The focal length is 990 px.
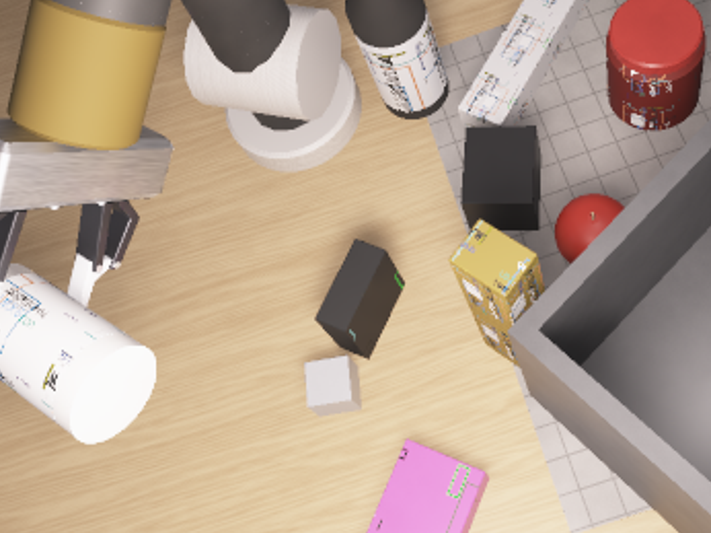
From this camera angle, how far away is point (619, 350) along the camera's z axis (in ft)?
2.541

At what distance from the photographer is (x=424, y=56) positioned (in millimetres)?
817

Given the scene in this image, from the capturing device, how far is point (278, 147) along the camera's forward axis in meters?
0.881

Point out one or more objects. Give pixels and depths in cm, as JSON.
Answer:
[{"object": "box", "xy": [424, 517], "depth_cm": 74.4}, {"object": "block", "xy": [333, 385], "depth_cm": 78.9}]

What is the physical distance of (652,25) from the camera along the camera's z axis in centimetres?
75.3

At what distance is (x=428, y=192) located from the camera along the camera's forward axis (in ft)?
2.847

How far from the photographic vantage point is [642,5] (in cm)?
76.1

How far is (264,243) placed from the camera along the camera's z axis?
0.890 metres

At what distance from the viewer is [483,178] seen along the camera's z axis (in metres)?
0.796
